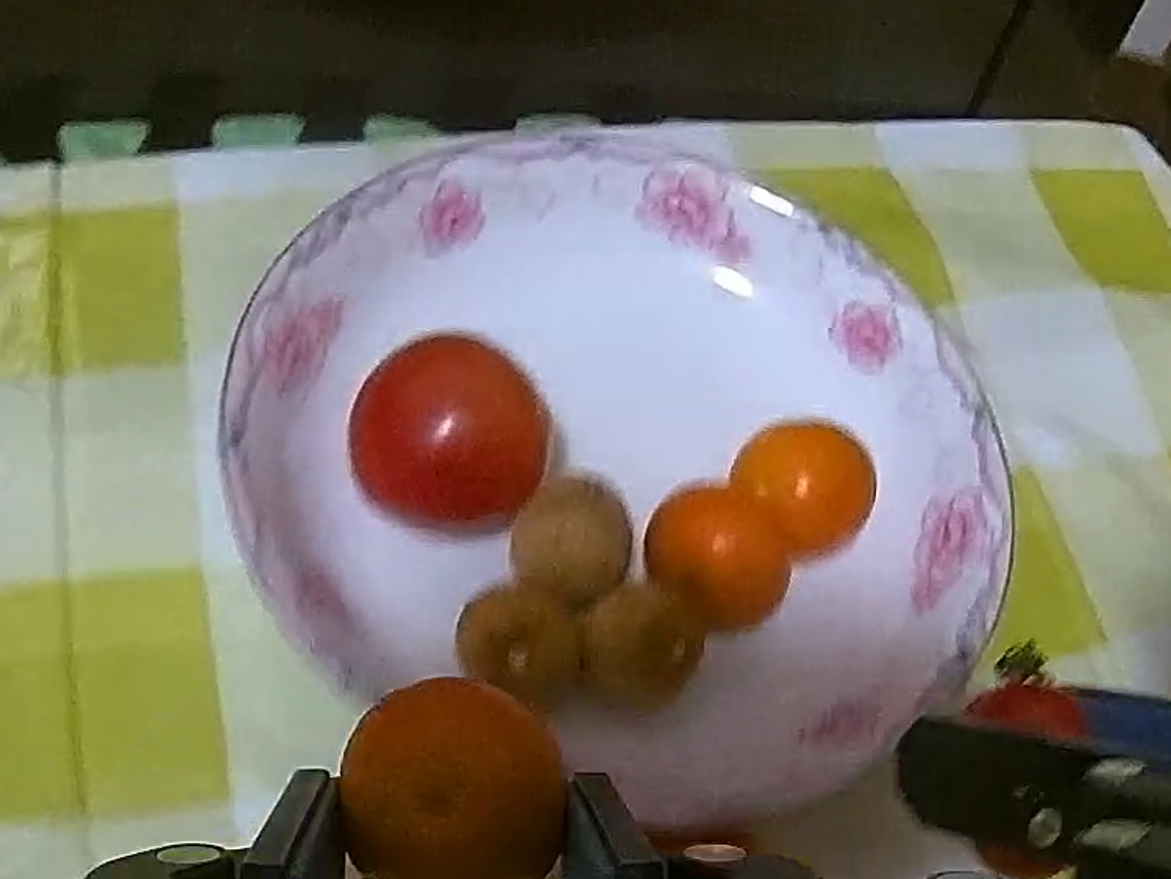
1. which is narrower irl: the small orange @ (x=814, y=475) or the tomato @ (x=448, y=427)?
small orange
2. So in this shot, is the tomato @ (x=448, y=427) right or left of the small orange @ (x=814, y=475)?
left
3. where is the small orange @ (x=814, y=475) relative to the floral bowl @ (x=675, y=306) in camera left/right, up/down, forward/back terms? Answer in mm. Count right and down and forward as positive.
(21, 47, -52)
